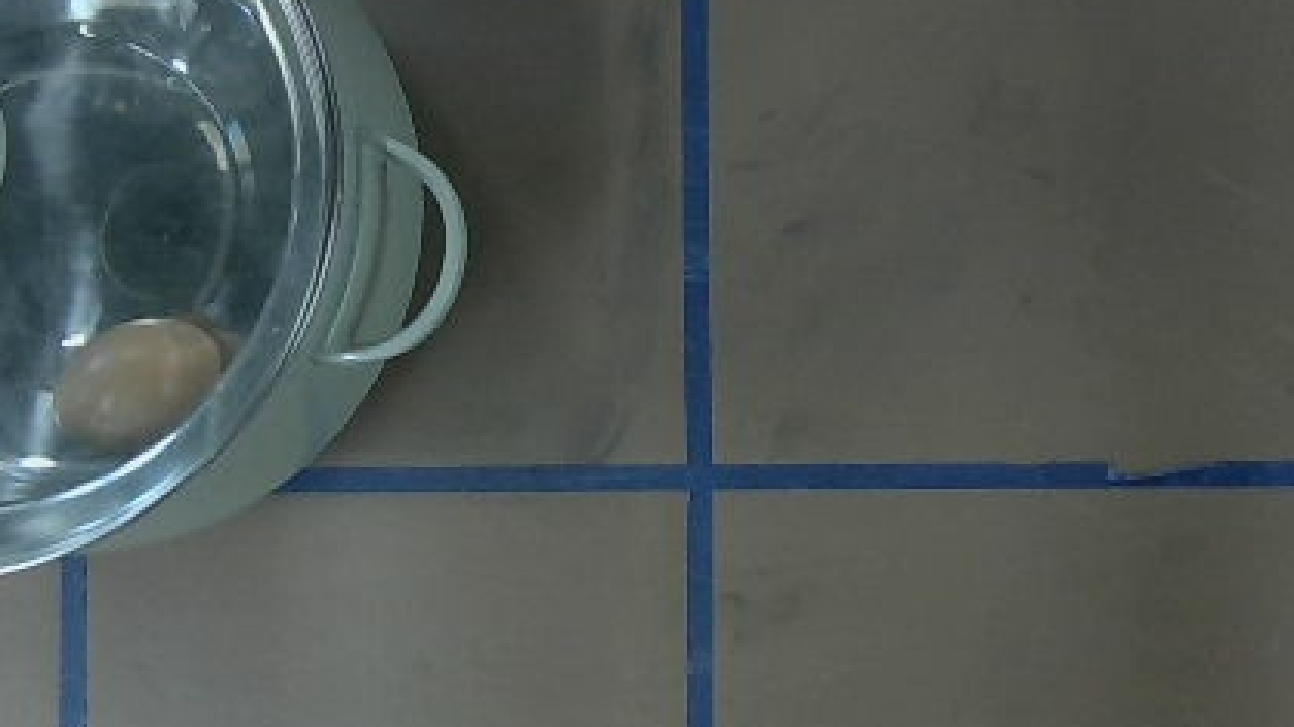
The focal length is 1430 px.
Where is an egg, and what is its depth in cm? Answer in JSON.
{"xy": [137, 382], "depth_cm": 47.6}
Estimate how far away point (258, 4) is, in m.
0.428
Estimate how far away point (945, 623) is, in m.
0.540
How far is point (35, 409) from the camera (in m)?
0.475
